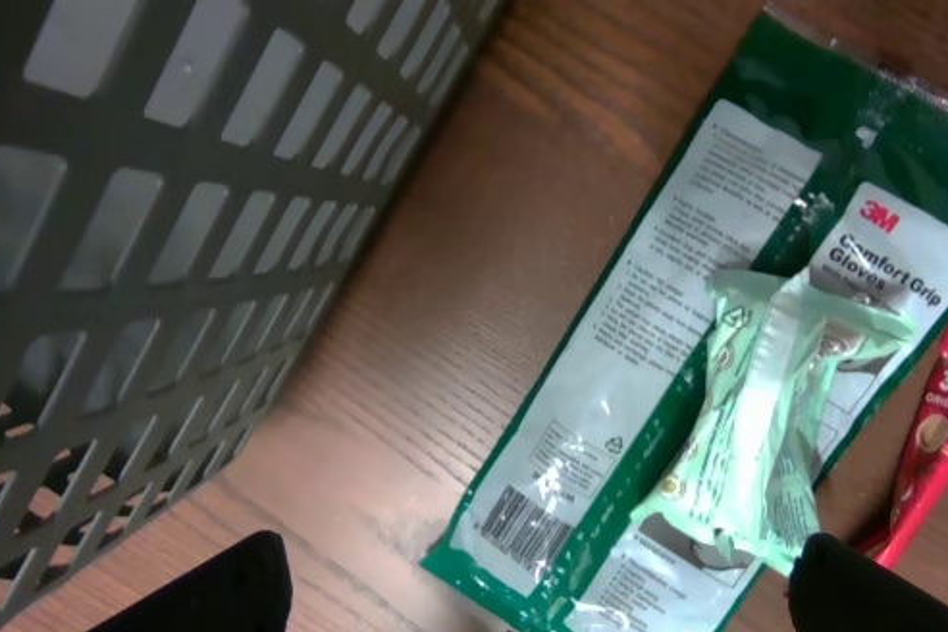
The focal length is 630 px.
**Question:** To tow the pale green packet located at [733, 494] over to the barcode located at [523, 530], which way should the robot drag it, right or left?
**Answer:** left

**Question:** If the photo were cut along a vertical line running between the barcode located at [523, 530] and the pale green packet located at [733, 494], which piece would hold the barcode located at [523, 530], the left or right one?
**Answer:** left

